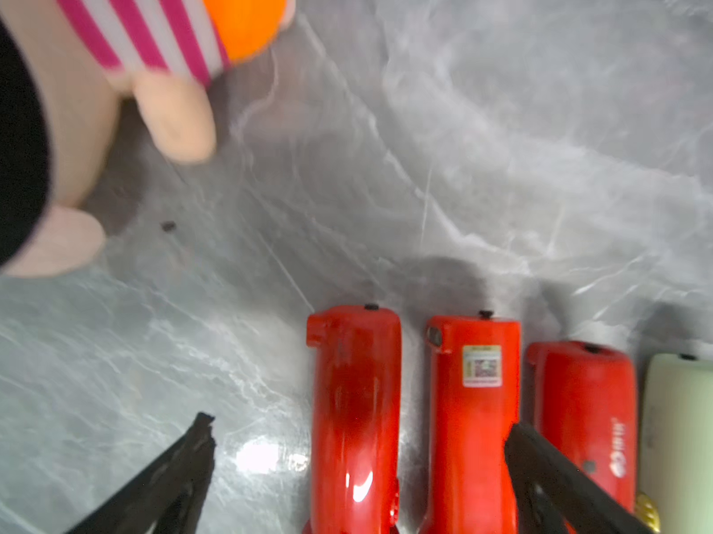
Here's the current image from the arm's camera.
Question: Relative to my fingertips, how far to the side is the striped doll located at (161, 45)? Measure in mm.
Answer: 66 millimetres left

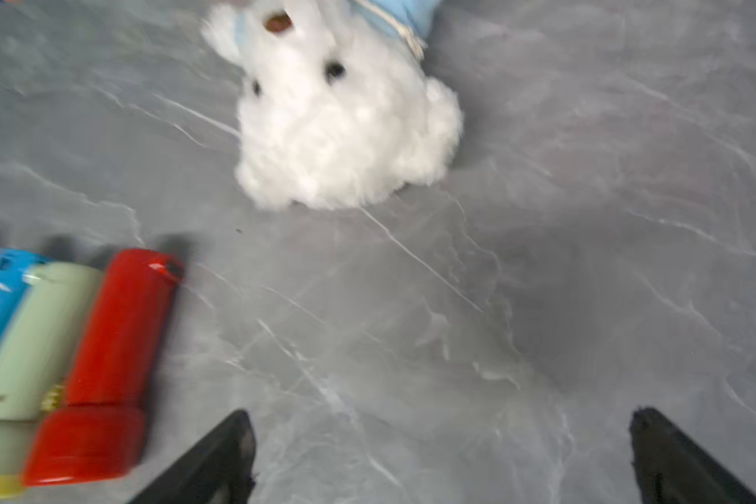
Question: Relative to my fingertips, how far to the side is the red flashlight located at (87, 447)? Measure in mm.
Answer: 182 millimetres left

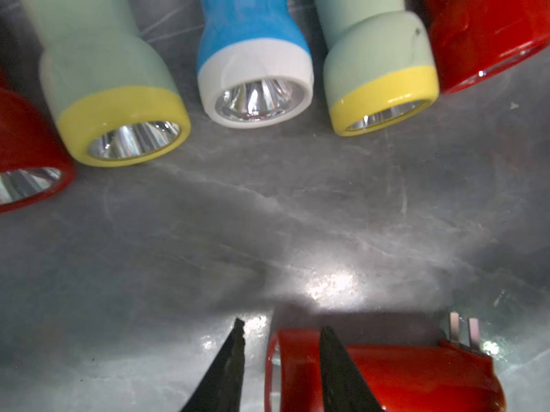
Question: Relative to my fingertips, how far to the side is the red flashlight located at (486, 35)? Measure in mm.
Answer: 88 millimetres right

